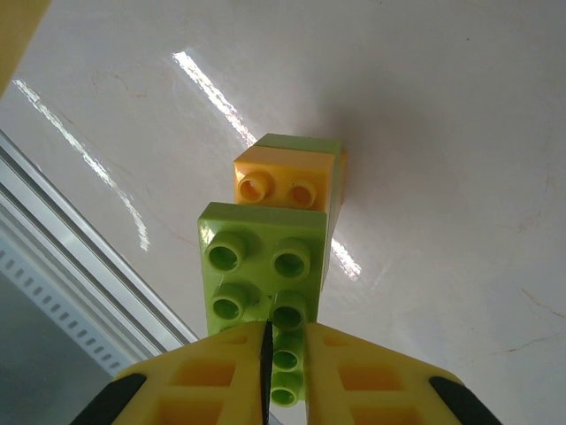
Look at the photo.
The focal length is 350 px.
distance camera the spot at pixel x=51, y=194 10.1 in
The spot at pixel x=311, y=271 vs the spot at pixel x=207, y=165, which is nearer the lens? The spot at pixel x=311, y=271
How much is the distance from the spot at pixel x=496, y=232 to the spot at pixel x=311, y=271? 5.3 in
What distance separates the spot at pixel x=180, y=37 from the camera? 7.0 in
